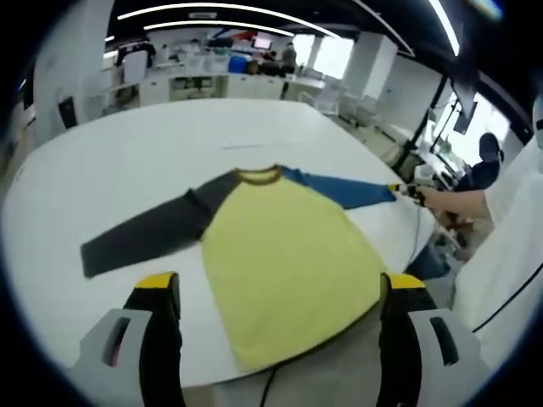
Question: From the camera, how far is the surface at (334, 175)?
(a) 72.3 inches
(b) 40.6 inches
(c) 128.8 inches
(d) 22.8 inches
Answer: d

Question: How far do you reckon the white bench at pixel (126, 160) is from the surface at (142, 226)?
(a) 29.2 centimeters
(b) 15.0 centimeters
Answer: a

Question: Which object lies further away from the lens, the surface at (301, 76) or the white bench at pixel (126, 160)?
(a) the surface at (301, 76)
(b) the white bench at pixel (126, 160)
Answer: a

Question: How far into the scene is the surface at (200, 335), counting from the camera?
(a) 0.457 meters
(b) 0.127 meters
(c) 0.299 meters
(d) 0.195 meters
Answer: d

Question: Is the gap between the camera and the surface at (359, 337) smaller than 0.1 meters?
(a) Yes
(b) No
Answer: b

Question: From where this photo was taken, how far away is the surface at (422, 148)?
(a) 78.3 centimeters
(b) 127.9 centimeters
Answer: a

